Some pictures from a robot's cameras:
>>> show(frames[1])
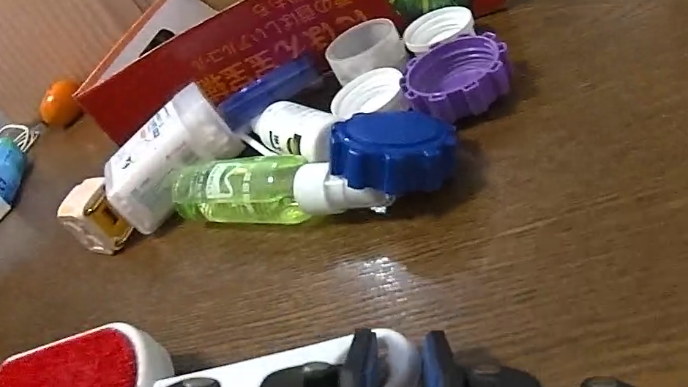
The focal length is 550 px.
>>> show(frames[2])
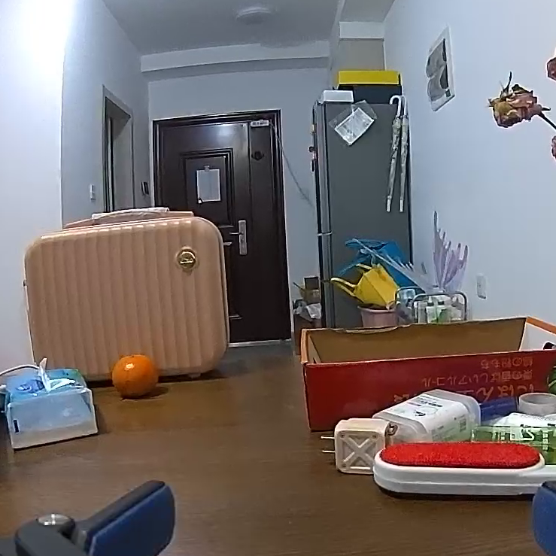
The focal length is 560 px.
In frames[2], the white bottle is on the right.
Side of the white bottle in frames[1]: left.
